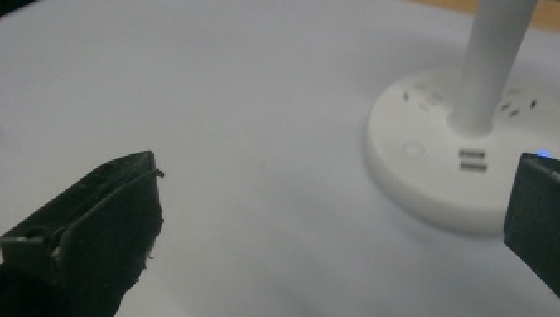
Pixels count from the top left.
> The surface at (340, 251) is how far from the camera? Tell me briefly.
197 mm from the camera.
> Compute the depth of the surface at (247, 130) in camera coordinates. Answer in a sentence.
It's roughly 271 mm from the lens.
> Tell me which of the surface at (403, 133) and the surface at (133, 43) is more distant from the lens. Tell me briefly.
The surface at (133, 43), I'd say.
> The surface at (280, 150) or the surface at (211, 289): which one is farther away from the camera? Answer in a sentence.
The surface at (280, 150) is further away.
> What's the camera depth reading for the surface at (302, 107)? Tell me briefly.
Estimated at 279 mm.
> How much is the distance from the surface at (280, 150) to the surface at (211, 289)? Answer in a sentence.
It's about 102 mm.
